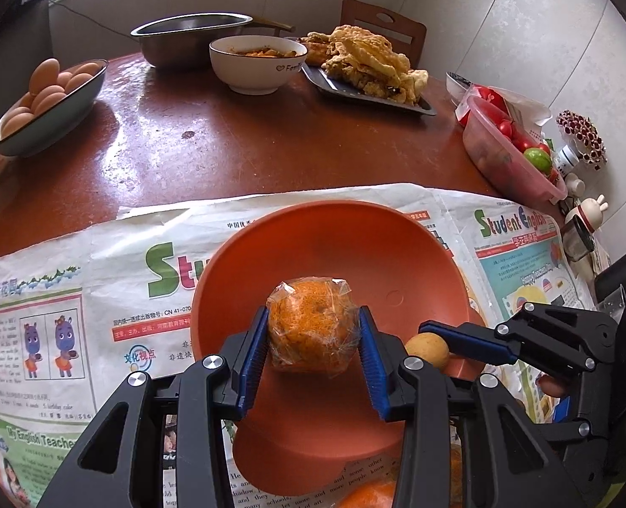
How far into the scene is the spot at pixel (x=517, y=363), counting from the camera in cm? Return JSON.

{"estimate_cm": 15.6}

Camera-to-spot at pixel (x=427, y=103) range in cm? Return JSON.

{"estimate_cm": 33.0}

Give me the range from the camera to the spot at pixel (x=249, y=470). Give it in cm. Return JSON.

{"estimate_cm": 7.5}

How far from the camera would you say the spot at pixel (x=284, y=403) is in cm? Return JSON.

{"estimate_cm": 10.7}

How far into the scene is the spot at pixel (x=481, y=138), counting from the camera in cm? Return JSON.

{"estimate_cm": 26.2}

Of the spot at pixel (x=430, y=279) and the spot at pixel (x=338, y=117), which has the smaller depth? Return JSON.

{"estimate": "spot at pixel (x=430, y=279)"}

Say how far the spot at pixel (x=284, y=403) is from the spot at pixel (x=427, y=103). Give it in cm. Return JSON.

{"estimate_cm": 42.7}

